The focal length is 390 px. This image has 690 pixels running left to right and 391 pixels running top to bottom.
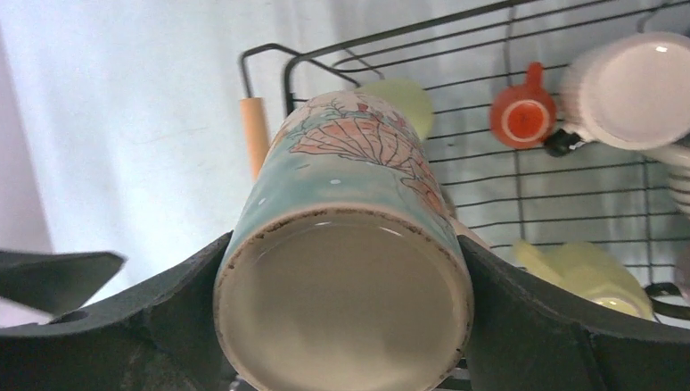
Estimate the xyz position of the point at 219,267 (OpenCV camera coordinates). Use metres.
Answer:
(-0.036, 0.021, 0.111)

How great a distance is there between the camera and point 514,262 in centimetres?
44.4

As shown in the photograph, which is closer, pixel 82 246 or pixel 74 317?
pixel 74 317

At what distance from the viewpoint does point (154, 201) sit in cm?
61.6

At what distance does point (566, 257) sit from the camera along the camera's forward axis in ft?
1.133

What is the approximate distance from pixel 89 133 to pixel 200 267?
2.192 ft

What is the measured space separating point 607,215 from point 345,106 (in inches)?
14.66

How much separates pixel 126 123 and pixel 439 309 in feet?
2.104

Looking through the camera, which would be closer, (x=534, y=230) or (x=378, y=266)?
(x=378, y=266)

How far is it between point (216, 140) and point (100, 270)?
0.324 meters

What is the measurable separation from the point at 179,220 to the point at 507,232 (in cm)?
47.8

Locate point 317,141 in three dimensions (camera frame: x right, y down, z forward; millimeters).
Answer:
(-9, -18, 130)

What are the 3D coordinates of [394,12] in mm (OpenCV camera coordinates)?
(57, -210, 442)

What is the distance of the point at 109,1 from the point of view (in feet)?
1.885

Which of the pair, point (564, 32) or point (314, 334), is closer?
point (314, 334)

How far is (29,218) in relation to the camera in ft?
2.488

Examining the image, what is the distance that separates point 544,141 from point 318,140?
0.999 ft

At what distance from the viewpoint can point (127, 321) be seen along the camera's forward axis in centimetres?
6.9

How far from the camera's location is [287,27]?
48.8 cm

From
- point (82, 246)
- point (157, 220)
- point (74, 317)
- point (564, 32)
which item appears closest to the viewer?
point (74, 317)

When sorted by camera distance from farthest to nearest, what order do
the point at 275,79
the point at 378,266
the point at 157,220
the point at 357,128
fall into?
the point at 157,220
the point at 275,79
the point at 357,128
the point at 378,266

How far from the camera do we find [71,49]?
616 millimetres

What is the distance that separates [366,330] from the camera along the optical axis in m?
0.110
